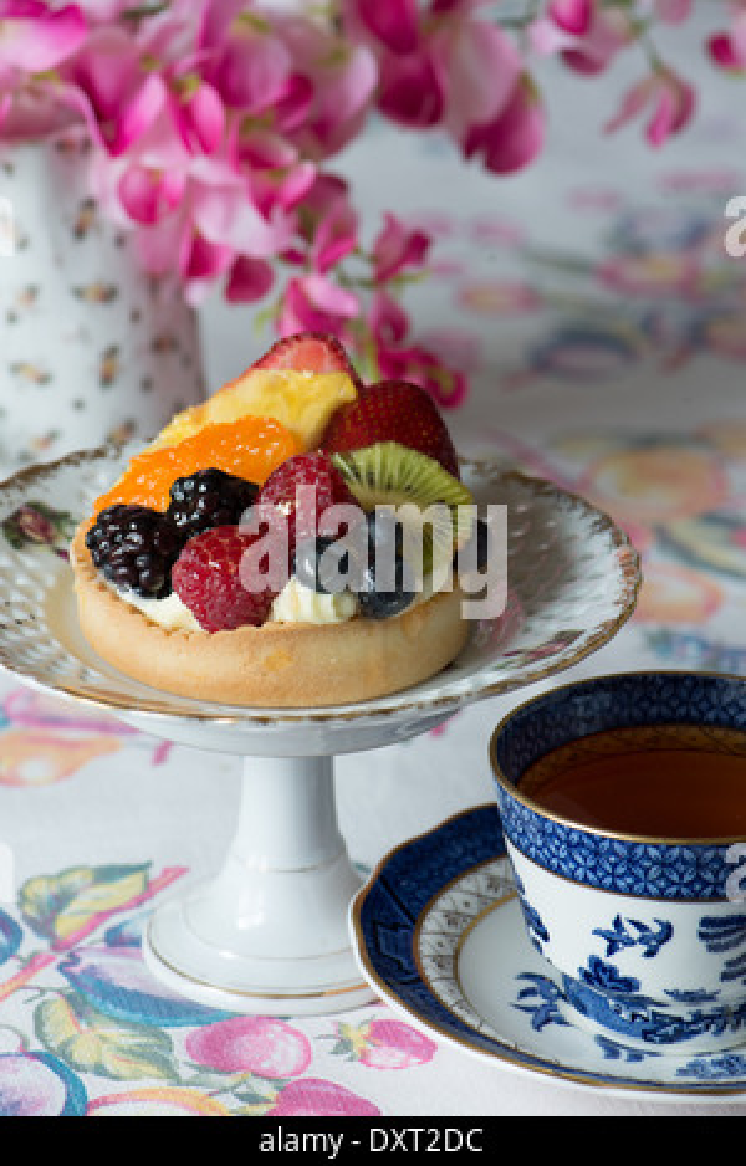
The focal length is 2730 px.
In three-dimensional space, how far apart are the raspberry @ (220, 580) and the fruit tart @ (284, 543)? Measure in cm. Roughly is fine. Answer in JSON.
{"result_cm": 2}

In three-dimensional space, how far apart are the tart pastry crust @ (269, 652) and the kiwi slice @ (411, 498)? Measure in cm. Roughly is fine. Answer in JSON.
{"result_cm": 6}

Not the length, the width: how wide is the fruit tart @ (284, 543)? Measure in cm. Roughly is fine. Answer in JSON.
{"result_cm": 10}

